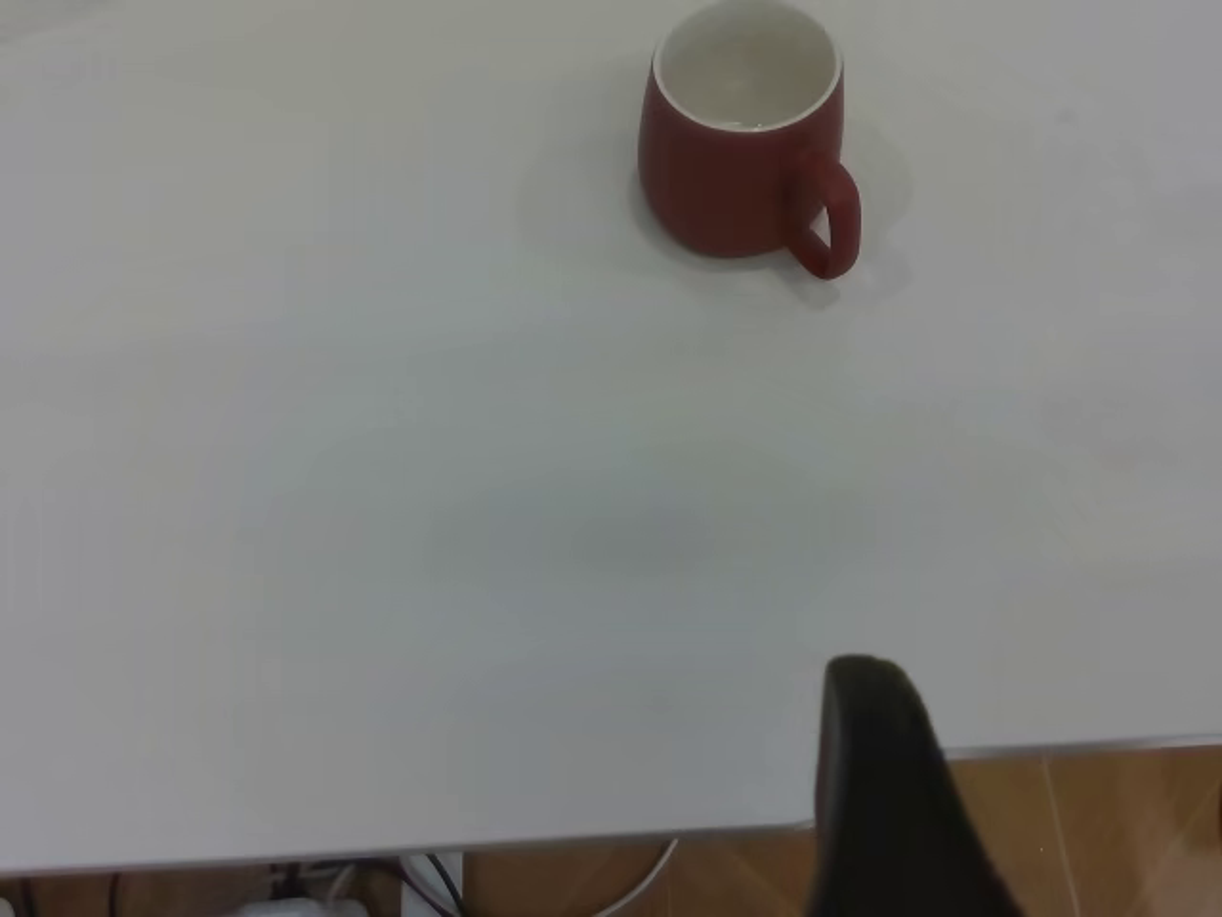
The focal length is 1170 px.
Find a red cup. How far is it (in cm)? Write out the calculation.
Pixel: (739, 167)
Edge pixels: (640, 139), (841, 139)
Size in pixels = 841 - 640 = 201 px
Actual size: about 8.8 cm
Distance = focal length * actual size / size in pixels = 1170 * 8.8 / 201 = 51.2 cm
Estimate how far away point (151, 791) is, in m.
0.448
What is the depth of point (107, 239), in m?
0.556
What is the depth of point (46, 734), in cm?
45.8
